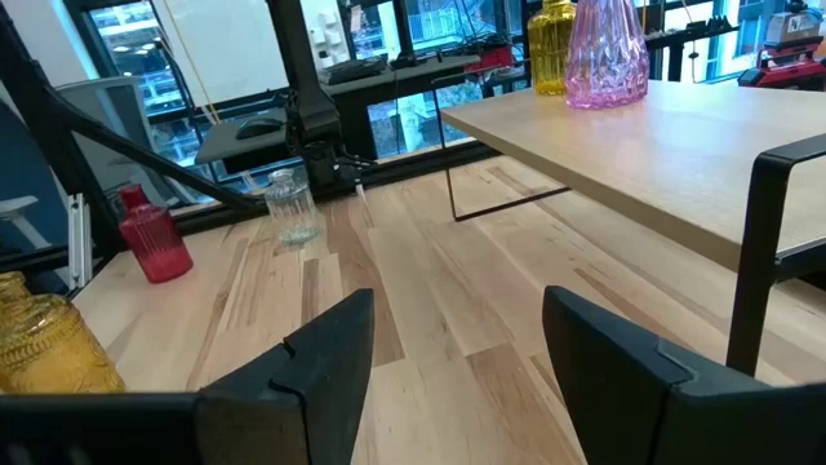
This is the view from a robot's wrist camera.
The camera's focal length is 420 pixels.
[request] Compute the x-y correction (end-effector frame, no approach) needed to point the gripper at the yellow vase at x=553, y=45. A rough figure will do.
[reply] 124 mm right, then 85 mm up
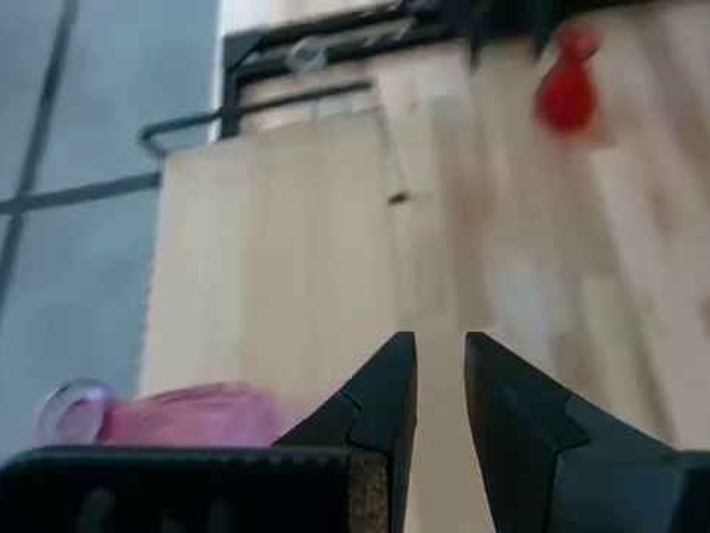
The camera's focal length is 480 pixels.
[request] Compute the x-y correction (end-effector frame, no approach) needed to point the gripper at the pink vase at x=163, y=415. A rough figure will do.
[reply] 129 mm left, then 93 mm down
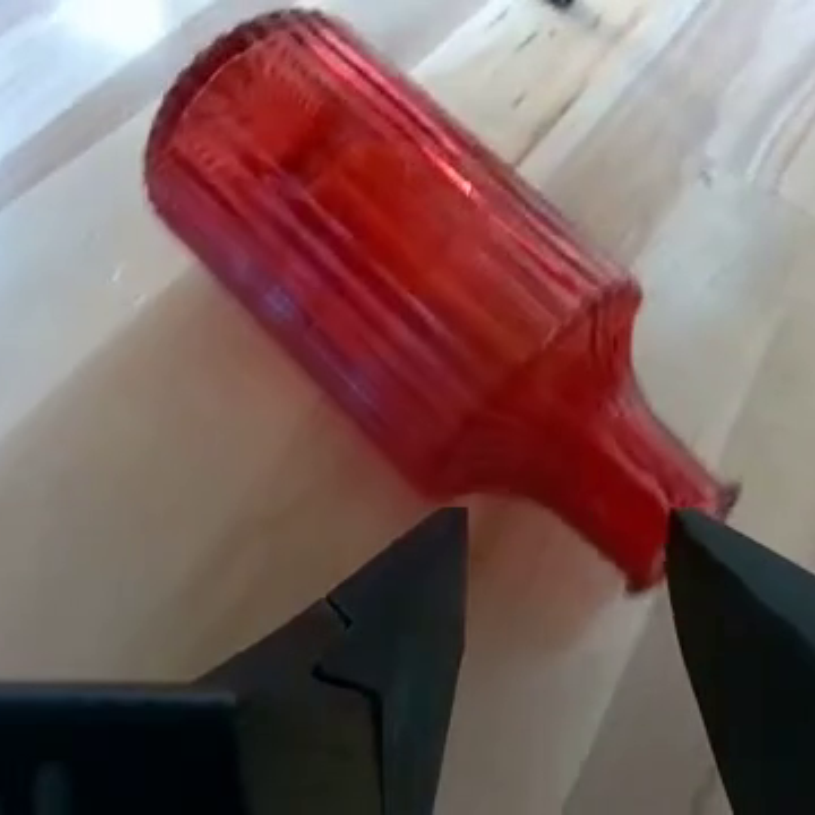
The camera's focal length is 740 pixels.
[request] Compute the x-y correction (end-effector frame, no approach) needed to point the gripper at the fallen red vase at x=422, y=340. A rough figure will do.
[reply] 25 mm left, then 25 mm up
